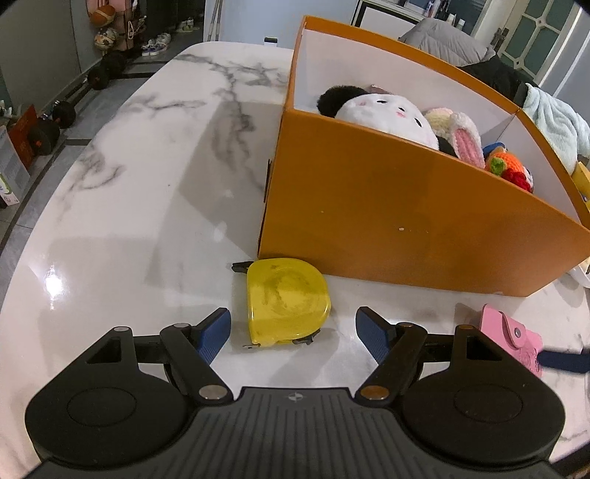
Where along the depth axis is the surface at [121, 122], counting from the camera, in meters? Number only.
0.223
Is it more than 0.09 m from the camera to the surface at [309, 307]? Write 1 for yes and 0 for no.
1
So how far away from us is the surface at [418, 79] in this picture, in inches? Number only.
8.9
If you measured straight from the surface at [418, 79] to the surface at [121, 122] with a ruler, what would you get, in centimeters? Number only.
31.1
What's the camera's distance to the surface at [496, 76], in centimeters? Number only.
51.0
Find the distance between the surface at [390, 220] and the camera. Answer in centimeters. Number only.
12.9
